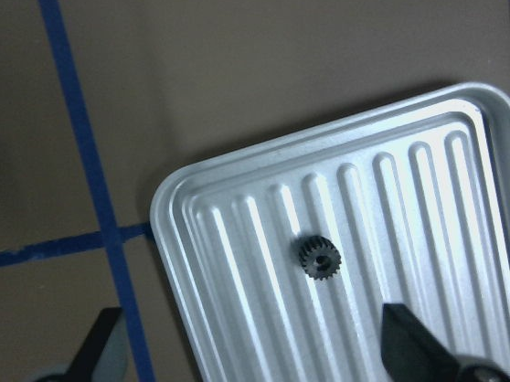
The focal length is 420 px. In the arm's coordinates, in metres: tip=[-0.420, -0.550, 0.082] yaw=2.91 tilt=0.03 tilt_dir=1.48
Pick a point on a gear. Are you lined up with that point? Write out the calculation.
Gear: at (320, 258)
Going straight down, the gripper lands at: (241, 250)
Offset right in the picture ≈ 0.044 m
Offset up in the picture ≈ -0.002 m
Picture right, in the arm's axes = (cos(yaw), sin(yaw)) = (cos(2.91), sin(2.91)) = (-0.973, 0.230)
Picture up, in the arm's axes = (-sin(yaw), cos(yaw)) = (-0.230, -0.973)
Move = offset right * picture right + offset up * picture up = 0.044 * (-0.973, 0.230) + (-0.002) * (-0.230, -0.973) = (-0.042, 0.012) m
New position = tip + move = (-0.420, -0.550) + (-0.042, 0.012) = (-0.462, -0.538) m
Distance to move = sqrt((-0.042)^2 + 0.012^2) = 0.044 m
Lined up (within 0.02 m)? 0.044 >= 0.02, so no
